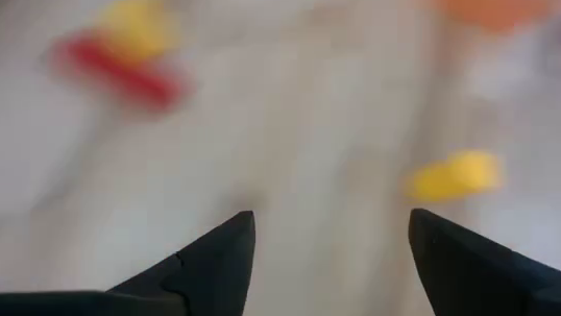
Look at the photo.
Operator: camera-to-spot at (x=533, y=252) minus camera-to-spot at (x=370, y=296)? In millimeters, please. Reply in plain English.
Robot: Measured from the camera, the spot at (x=533, y=252) sits behind the spot at (x=370, y=296) by 48 mm.
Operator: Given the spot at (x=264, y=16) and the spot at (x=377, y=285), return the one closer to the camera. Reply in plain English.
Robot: Looking at the spot at (x=264, y=16) and the spot at (x=377, y=285), the camera sits closer to the spot at (x=377, y=285).
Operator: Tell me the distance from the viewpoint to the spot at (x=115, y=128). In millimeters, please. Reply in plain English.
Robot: The spot at (x=115, y=128) appears at a camera distance of 236 mm.
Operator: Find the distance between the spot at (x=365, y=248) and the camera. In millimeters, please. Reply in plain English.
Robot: The camera is separated from the spot at (x=365, y=248) by 257 mm.
